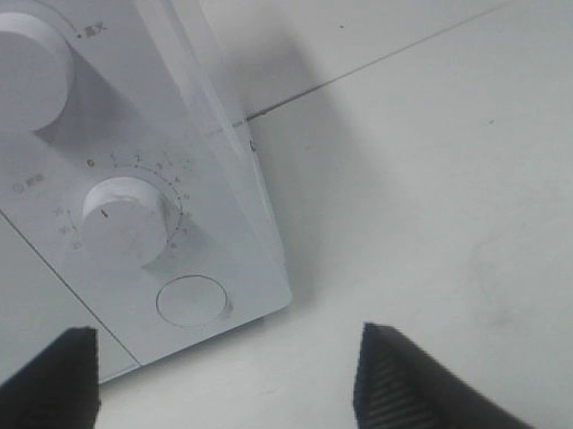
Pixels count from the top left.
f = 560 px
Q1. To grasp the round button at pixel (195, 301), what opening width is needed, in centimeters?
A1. 3.7 cm

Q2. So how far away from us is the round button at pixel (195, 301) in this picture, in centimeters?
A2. 28.3 cm

